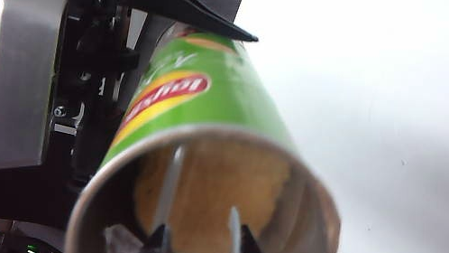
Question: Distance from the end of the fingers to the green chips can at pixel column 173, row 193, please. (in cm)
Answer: 4.0 cm

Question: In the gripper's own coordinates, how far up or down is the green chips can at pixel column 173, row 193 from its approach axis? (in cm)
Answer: 2.2 cm down

